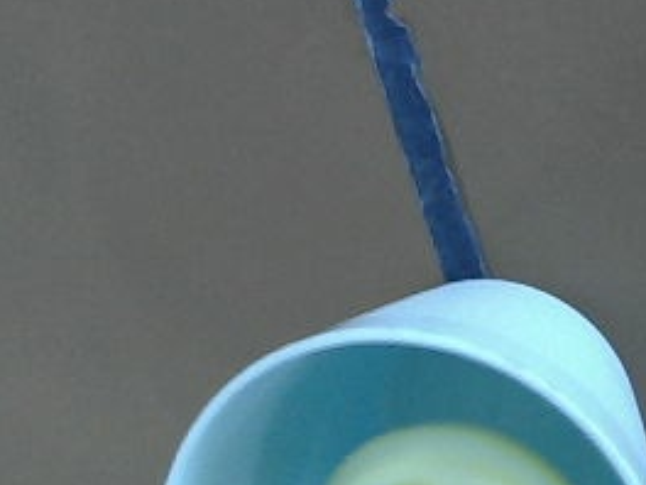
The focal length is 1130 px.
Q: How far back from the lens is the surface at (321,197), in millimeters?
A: 253 mm
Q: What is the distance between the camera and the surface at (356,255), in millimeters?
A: 253 mm
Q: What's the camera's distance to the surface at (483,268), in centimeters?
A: 24.4 cm
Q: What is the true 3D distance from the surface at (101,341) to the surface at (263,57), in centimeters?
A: 7.9 cm
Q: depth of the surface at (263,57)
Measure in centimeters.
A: 25.3 cm
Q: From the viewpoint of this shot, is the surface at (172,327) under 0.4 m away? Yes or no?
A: yes
